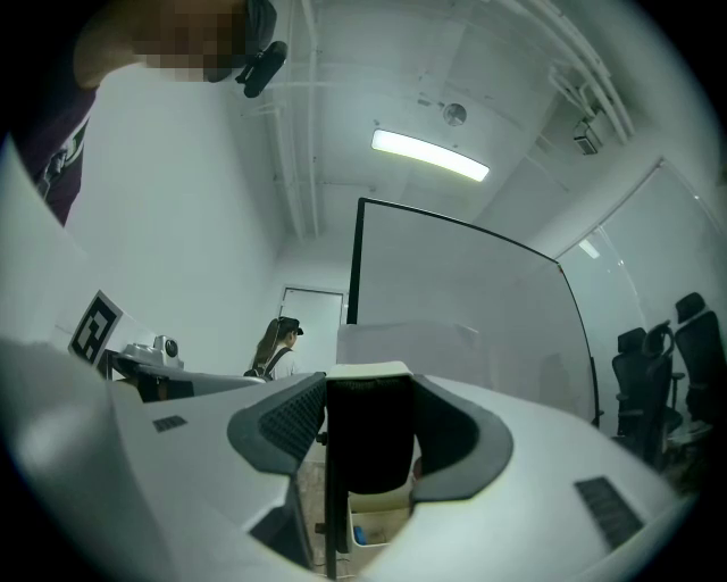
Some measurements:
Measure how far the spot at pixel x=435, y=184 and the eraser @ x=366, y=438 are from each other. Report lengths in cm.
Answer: 294.8 centimetres
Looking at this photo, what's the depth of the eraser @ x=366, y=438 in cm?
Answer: 8.7 centimetres
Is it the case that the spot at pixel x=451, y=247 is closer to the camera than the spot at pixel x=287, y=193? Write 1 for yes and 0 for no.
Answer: 1
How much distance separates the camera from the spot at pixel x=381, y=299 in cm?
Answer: 36.9 centimetres
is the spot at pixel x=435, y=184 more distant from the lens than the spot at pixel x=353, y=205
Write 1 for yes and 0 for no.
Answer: 0
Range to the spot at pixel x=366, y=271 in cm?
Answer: 39.6 centimetres
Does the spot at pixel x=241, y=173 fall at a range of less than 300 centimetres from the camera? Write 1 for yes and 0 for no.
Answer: 1
